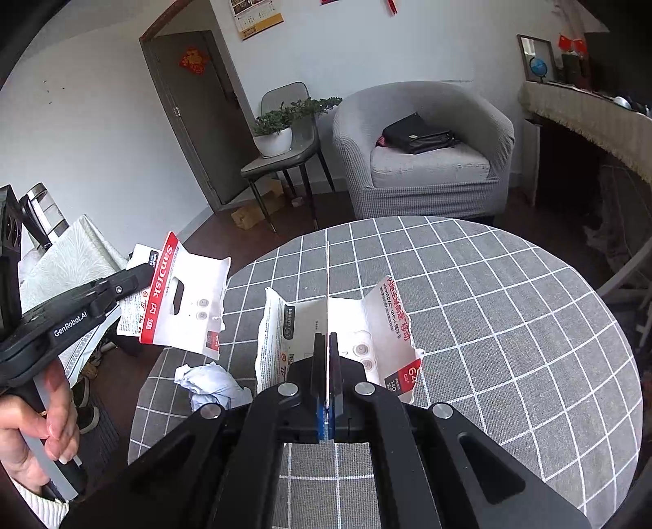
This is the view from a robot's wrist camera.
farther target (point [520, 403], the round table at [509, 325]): The round table at [509, 325].
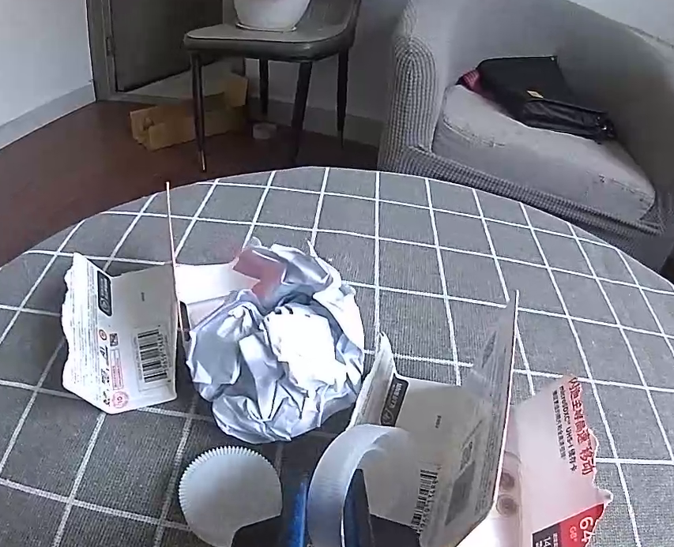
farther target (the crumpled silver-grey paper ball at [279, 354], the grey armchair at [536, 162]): The grey armchair.
